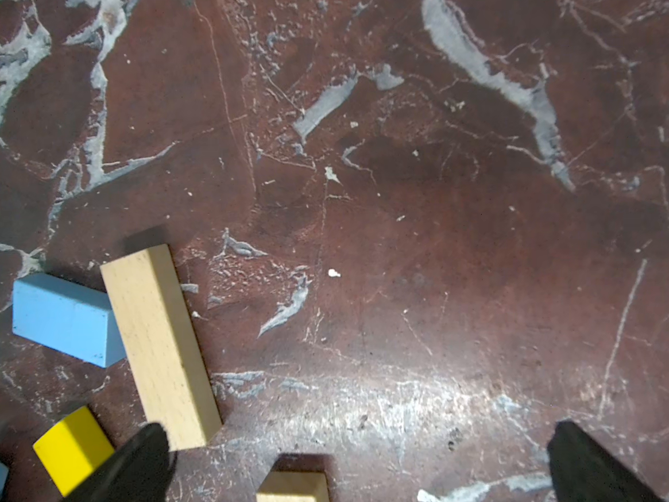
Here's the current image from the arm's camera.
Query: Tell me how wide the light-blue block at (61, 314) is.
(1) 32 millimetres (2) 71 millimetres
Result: (1) 32 millimetres
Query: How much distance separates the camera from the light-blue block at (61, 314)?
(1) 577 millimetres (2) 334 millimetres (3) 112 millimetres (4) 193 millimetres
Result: (4) 193 millimetres
